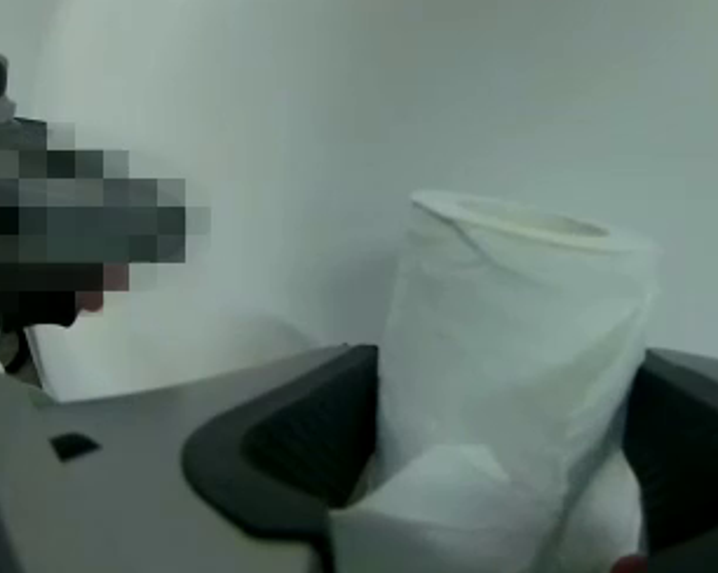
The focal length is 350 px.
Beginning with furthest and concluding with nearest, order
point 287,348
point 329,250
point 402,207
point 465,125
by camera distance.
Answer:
point 287,348, point 329,250, point 402,207, point 465,125

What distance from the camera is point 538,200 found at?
0.401ft

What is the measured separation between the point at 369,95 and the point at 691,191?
5.98 inches

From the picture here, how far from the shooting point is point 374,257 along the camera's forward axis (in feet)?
0.580

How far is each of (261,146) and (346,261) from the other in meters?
0.094

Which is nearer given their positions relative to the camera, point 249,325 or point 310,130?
point 310,130

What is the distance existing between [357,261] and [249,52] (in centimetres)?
16.3

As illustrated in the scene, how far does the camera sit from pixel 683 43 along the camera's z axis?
0.230 feet

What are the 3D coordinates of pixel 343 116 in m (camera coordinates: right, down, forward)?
(-0.012, -0.085, 0.174)

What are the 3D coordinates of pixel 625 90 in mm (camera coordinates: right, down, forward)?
(94, -69, 90)

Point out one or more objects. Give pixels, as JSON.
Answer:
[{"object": "roll", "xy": [507, 308]}]

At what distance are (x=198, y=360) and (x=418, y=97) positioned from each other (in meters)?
0.267

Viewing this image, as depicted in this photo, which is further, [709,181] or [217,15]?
[217,15]

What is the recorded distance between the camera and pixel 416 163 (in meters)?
0.152

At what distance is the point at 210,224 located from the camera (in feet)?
0.864

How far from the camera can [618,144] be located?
0.320 ft

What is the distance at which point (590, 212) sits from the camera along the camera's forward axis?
0.111m

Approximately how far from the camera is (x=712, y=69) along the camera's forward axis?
6.6cm
